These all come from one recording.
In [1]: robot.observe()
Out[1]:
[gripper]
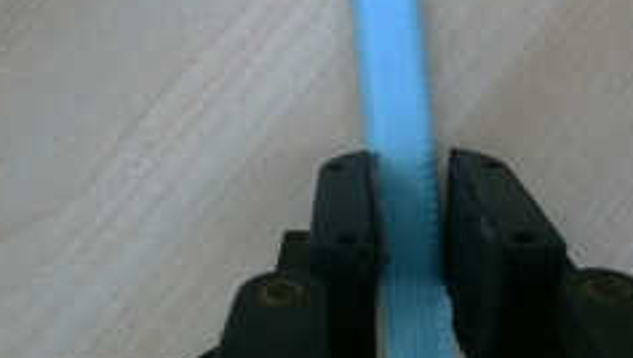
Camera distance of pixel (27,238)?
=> 12 centimetres
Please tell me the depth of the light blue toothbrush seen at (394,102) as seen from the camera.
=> 10 centimetres
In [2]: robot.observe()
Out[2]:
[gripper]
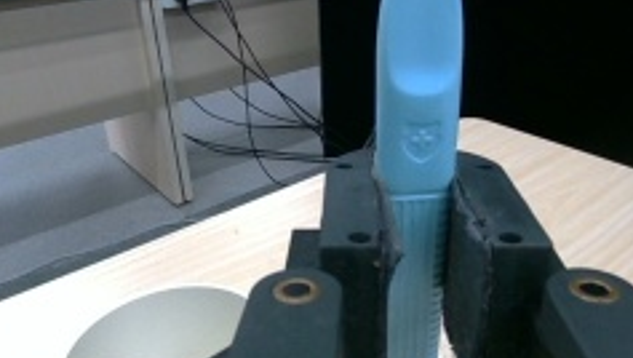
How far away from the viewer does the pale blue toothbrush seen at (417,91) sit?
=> 8 centimetres
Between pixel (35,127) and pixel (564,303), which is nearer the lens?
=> pixel (564,303)
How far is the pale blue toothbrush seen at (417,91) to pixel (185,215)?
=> 169 centimetres
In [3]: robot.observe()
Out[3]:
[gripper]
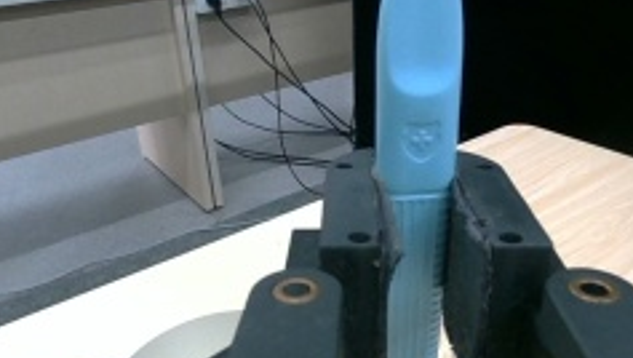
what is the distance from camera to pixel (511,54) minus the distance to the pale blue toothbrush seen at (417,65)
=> 106 centimetres
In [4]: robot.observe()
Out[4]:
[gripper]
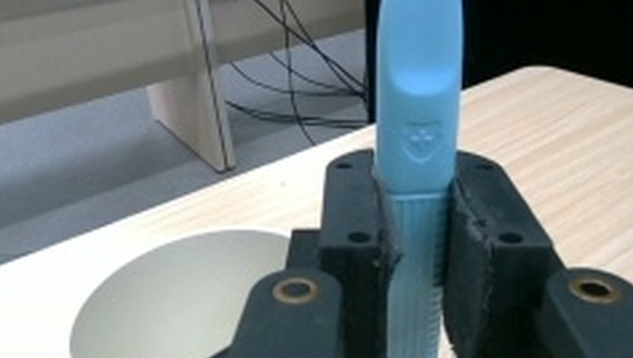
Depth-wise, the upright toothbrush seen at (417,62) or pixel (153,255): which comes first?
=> the upright toothbrush seen at (417,62)
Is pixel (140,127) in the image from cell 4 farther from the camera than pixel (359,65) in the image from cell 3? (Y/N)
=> Y
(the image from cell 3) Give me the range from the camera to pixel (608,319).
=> 6 centimetres
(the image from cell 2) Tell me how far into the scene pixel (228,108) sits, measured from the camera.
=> 212 centimetres
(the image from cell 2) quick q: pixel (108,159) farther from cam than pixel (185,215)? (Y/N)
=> Y
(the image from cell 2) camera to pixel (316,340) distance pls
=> 6 centimetres
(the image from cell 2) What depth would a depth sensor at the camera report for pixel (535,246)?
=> 7 centimetres
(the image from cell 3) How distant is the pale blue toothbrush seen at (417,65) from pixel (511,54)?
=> 115 centimetres
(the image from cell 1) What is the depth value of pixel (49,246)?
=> 11 centimetres
